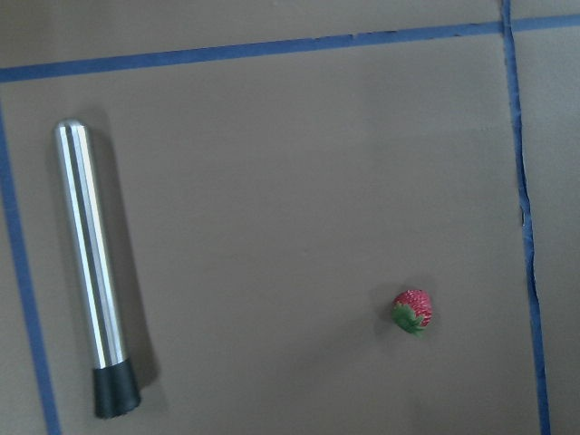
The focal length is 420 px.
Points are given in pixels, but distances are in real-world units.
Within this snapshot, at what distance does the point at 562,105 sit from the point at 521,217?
10.3 centimetres

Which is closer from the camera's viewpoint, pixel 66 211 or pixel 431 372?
pixel 66 211

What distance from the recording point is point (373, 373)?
34.8cm

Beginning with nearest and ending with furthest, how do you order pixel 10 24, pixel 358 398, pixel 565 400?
pixel 10 24 → pixel 358 398 → pixel 565 400

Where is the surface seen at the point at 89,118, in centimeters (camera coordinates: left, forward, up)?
(14.5, 30.3, 7.3)

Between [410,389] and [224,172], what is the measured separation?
236 millimetres

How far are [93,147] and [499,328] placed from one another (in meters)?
0.358

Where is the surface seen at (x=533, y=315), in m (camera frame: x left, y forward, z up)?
(-0.212, 0.368, -0.084)

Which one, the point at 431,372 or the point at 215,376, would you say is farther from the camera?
the point at 431,372

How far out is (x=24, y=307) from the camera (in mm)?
303

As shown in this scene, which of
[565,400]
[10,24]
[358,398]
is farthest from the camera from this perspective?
[565,400]

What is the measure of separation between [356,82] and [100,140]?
19.8cm

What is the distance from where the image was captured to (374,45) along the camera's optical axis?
0.332 m

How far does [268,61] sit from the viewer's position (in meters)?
0.321

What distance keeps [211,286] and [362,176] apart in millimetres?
147

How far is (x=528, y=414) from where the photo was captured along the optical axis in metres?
0.372

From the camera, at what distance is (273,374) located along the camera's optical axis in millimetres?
335

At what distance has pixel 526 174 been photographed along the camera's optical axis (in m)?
0.359

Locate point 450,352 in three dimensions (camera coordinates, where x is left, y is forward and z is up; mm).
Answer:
(-136, 357, -112)

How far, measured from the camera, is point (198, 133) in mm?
316

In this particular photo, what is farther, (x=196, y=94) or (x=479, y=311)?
(x=479, y=311)

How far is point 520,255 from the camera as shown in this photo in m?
0.362

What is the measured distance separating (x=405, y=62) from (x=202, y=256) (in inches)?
8.73
